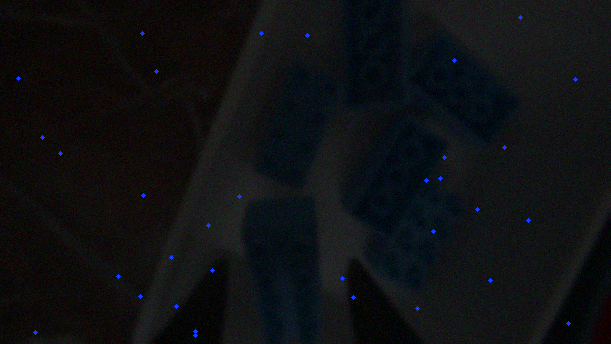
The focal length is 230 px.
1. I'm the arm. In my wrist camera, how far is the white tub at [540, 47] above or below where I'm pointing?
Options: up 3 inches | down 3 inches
up 3 inches
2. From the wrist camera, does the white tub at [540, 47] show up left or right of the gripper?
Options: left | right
right
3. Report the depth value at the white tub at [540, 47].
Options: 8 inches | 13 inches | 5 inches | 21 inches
5 inches
